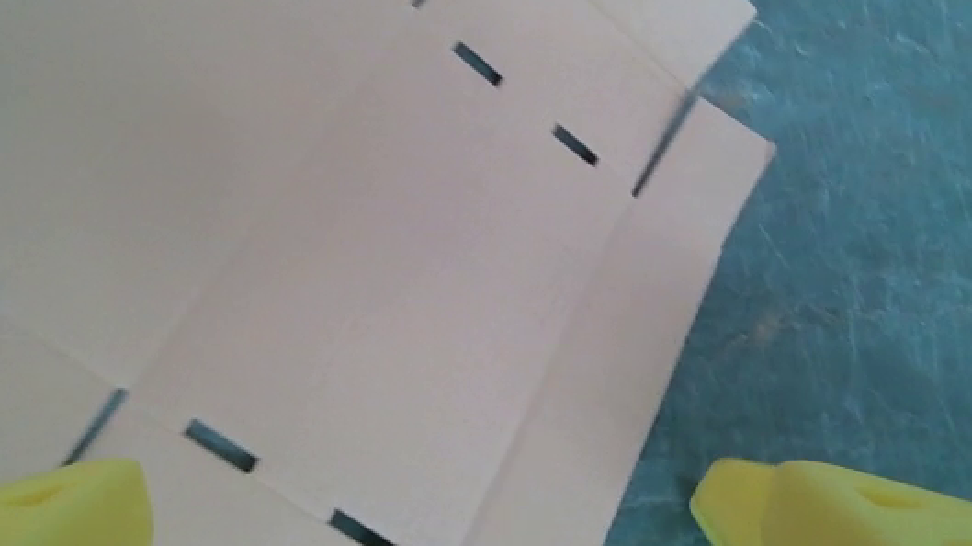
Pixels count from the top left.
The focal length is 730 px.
Along where the gripper points, the separation between its tips and the paper box near (327, 190) is 13.0 cm.
Laterally, the paper box near (327, 190) lies away from the gripper tips by 3.9 cm left.
